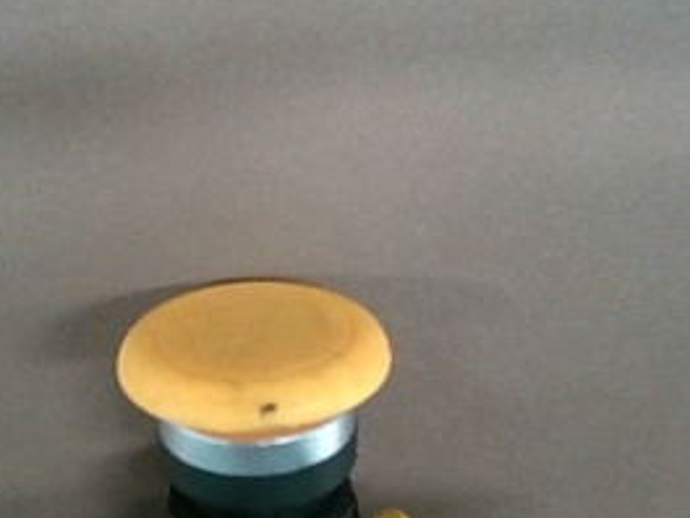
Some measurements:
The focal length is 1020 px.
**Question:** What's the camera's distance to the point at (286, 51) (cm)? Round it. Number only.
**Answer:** 15

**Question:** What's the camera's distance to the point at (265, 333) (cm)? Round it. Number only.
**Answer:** 14

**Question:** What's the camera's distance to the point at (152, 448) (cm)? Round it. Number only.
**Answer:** 17

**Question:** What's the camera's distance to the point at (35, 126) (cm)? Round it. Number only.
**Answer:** 15

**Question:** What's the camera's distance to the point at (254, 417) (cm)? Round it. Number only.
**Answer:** 13

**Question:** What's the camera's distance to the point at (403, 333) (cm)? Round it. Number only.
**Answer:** 16

